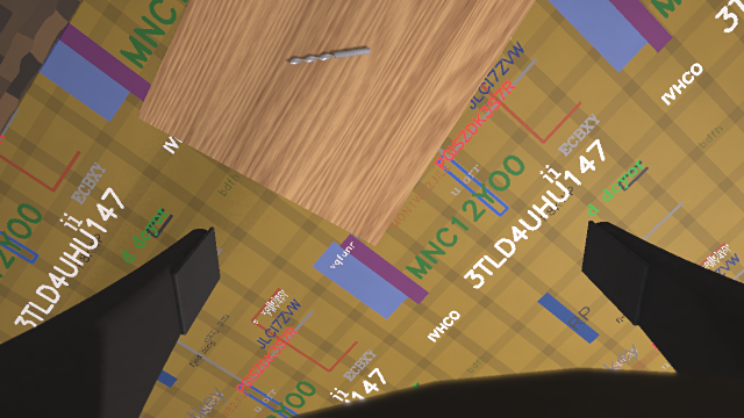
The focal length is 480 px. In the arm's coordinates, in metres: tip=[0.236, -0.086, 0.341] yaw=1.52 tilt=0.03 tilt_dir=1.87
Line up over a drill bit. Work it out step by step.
Drill bit: pixel (330, 56)
Going straight down, the gripper lands at: (368, 119)
Error right in the image ≈ -0.027 m
Error up in the image ≈ 0.048 m
Image right, in the arm's axes = (cos(yaw), sin(yaw)) = (cos(1.52), sin(1.52)) = (0.051, 0.999)
Image up, in the arm's axes = (-sin(yaw), cos(yaw)) = (-0.999, 0.051)
Move = error right × image right + error up × image up = -0.027 × (0.051, 0.999) + 0.048 × (-0.999, 0.051) = (-0.049, -0.025) m
Target = tip + move = (0.236, -0.086) + (-0.049, -0.025) = (0.187, -0.111) m
Length of the move = √((-0.049)² + (-0.025)²) = 0.055 m
Already lined up (within 0.02 m)? 0.055 ≥ 0.02, so no
